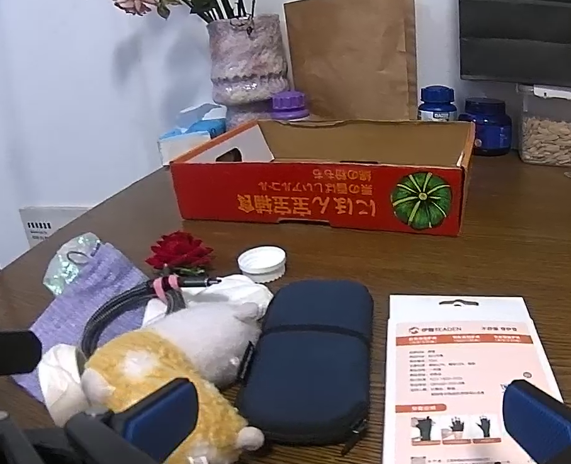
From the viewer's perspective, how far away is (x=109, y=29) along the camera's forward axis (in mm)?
943

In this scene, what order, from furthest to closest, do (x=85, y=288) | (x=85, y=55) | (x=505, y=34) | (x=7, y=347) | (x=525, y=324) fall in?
(x=85, y=55), (x=505, y=34), (x=85, y=288), (x=525, y=324), (x=7, y=347)

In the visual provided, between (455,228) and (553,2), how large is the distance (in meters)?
0.387

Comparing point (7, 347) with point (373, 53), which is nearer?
point (7, 347)

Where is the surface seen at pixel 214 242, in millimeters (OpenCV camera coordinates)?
(-74, 10, 485)

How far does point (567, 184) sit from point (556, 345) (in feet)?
1.189

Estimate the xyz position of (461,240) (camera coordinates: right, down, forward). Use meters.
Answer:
(0.167, 0.006, 0.424)

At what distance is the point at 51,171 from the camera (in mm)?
1193

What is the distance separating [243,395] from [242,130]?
492mm

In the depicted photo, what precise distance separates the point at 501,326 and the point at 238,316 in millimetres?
162

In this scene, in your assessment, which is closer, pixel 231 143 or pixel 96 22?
pixel 231 143

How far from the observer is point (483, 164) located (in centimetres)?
64.2

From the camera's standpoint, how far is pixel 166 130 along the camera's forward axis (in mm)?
991

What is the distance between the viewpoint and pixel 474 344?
0.251 m

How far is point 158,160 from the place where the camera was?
1032mm

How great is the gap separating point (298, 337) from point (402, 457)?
10.4 cm

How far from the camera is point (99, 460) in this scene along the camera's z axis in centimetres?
6.8

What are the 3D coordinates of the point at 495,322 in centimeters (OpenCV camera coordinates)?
(13.0, 5.5, 26.6)

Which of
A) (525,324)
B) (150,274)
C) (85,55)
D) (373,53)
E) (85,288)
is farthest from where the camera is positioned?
(85,55)

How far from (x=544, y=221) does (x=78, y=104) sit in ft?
3.450

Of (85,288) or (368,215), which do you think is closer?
(85,288)

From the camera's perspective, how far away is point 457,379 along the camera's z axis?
22.8cm

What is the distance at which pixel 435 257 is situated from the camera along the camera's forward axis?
0.399 m
